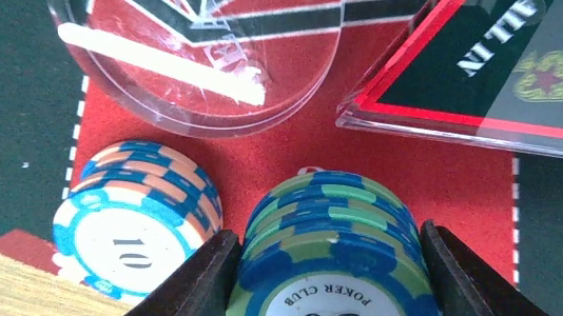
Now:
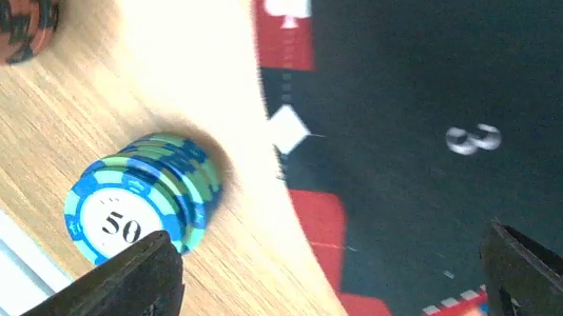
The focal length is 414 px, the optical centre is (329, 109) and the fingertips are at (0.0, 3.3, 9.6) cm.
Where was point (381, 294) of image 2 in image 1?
[9, 225]
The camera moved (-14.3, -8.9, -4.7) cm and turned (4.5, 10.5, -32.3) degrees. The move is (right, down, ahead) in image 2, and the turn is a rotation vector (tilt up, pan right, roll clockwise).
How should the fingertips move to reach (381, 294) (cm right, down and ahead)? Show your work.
Match in image 1: (9, 225)
Lens distortion: small
With the camera's turn undone = (9, 225) rotated by (-4.5, -10.5, 32.3) degrees = (-161, 31)
Parallax in x = -161 - 381 = -542 px
Pixels from centre = -161 - 329 = -490 px
Depth = (focal length * move right - pixels from centre * move ahead) / parallax = (414 * (-14.3) - (-490) * (-4.7)) / (-542) = (-5920.2 - 2303) / (-542) = -8223.2 / (-542) = 15.2 cm
Right of the camera = (x - centre x) * depth / focal length = (381 - 329) * 15.2 / 414 = 1.9 cm
Down from the camera = (y - centre y) * depth / focal length = (294 - 109) * 15.2 / 414 = 6.8 cm
Offset = (right, down, depth) - fingertips = (1.9, 6.8, 15.2) - (0.0, 3.3, 9.6) = (1.9, 3.5, 5.6) cm
Would the fingertips close on that exact spot? no
